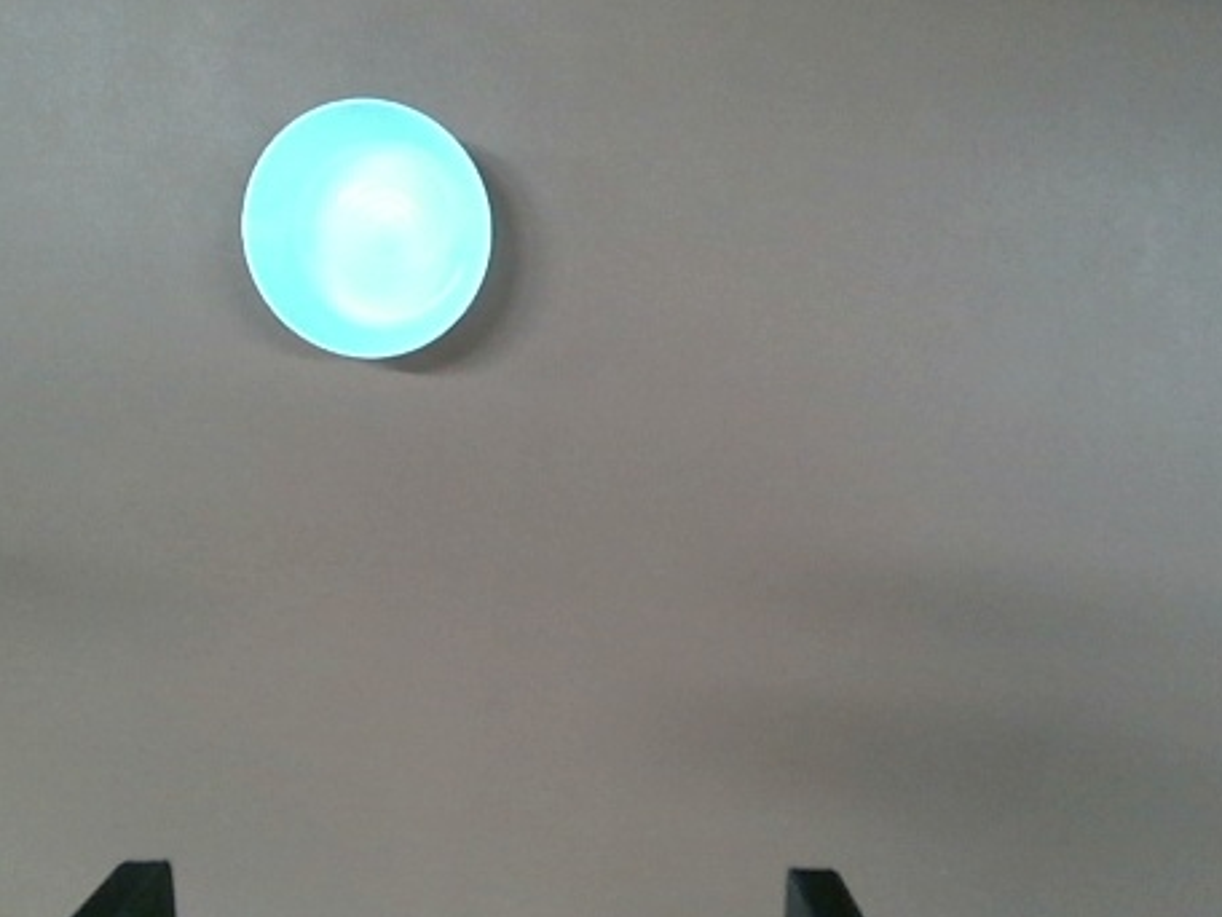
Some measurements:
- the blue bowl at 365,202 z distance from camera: 528 mm
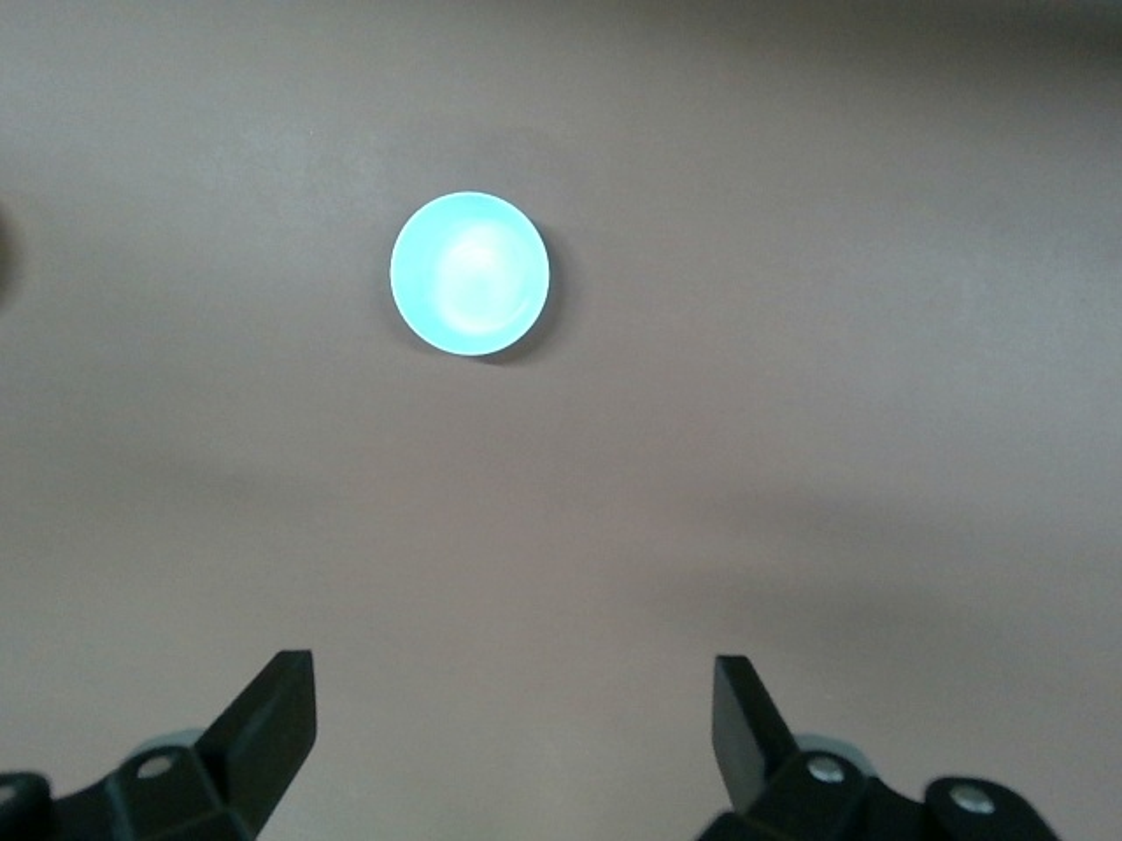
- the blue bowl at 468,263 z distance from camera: 545 mm
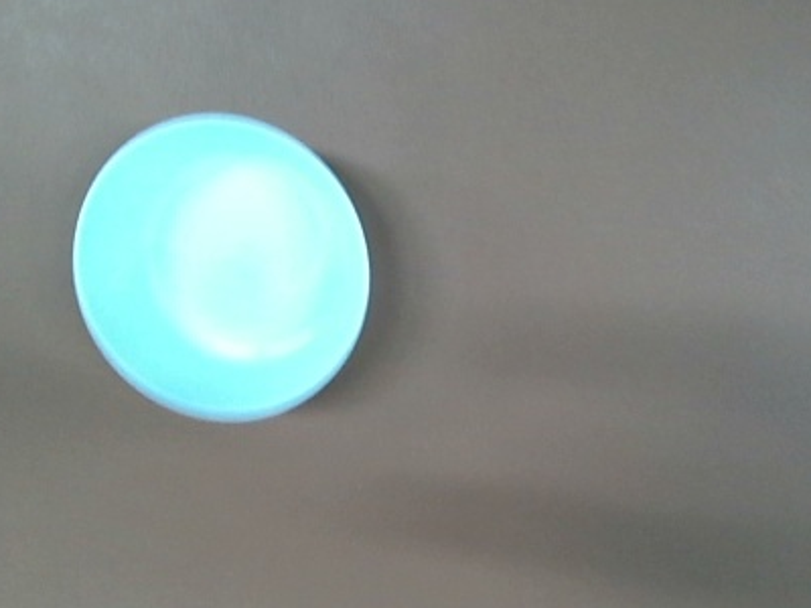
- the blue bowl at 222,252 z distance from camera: 352 mm
